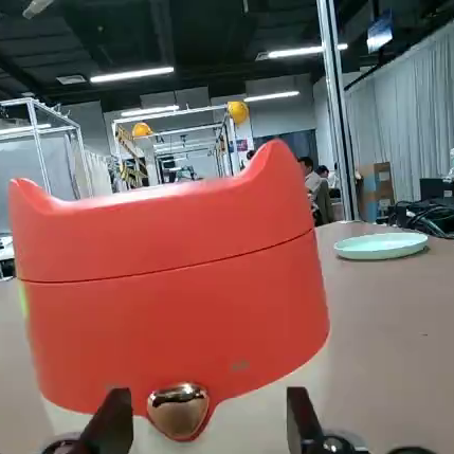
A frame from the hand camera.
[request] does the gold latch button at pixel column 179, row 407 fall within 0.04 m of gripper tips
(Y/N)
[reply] Y.
